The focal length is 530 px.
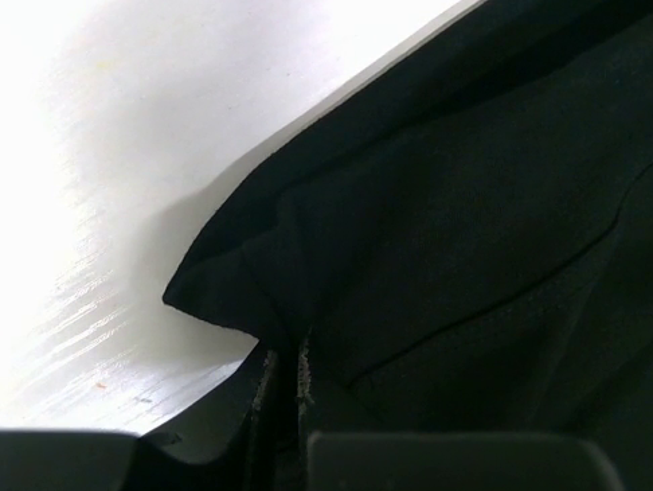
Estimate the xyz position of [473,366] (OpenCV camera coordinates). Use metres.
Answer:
(0.048, 0.039, 0.170)

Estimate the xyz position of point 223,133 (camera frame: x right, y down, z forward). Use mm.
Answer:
(-25, -27, 129)

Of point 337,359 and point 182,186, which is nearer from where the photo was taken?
point 182,186

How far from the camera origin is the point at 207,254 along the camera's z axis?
135 mm

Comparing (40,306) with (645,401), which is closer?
(40,306)

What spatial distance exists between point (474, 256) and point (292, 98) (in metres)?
0.071

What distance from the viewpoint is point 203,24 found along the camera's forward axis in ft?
0.394

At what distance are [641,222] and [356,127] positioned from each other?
104 millimetres

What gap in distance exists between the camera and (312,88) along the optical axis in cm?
13.2

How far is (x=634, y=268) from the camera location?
17.8 cm

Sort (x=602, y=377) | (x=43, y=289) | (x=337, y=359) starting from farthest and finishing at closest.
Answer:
(x=602, y=377) > (x=337, y=359) > (x=43, y=289)

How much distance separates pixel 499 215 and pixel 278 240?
66 mm

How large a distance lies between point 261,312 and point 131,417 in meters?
0.047

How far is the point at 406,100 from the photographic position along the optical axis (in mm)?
141

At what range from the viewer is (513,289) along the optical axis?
167 millimetres

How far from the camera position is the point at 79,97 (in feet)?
0.382

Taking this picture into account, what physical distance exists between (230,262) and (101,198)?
3.5 centimetres

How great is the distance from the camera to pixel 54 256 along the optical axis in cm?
12.4

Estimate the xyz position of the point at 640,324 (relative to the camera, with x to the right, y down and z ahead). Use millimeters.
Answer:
(110, 28, 185)

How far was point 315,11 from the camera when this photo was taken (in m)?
0.127

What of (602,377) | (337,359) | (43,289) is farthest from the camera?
(602,377)

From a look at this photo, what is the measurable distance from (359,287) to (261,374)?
0.054 meters

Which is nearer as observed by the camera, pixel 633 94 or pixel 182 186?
pixel 182 186
